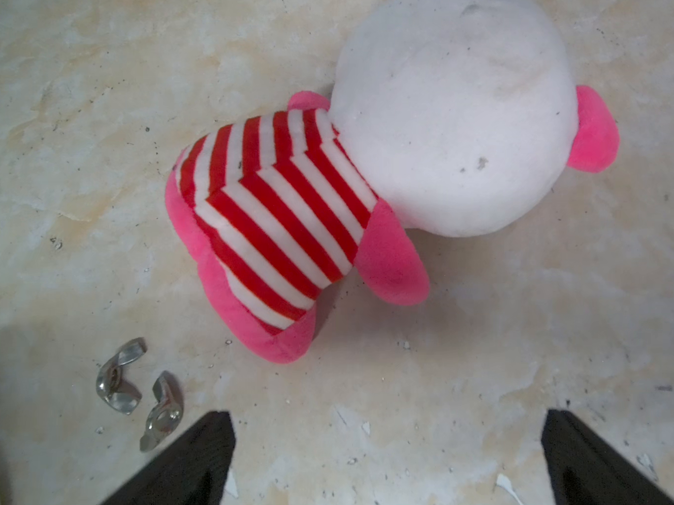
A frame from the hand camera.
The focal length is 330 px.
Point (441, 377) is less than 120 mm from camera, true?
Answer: Nope.
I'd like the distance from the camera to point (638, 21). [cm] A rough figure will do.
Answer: 19 cm.
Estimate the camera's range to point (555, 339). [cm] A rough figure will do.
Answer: 16 cm.
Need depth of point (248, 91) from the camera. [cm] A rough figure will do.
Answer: 23 cm.
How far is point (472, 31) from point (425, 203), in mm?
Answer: 62 mm.
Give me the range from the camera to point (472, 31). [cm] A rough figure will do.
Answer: 12 cm.
